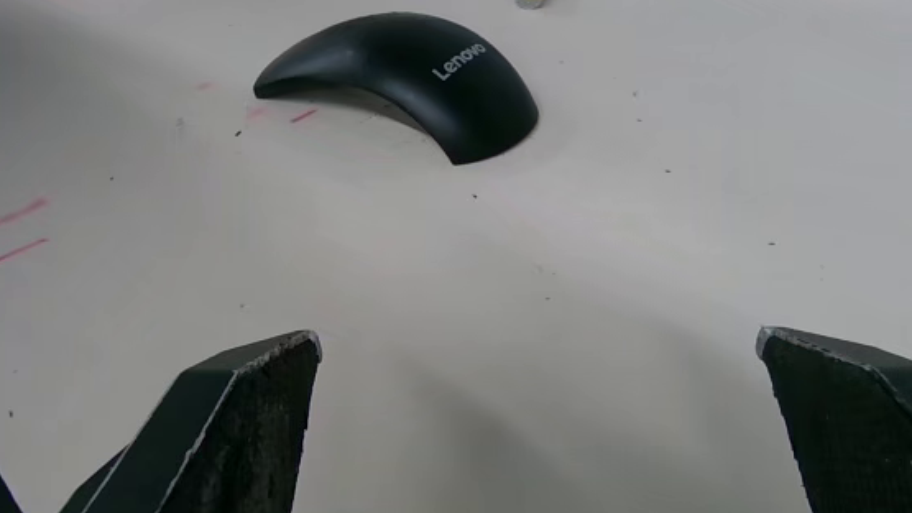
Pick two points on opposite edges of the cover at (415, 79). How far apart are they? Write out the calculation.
Physical size ≈ 9.5 cm
Opposite edges: (300, 41), (538, 121)
Apparent size = √((538 - 300)² + (121 - 41)²) = 251 px
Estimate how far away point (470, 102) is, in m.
0.213
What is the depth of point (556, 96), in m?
0.240
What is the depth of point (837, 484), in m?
0.081
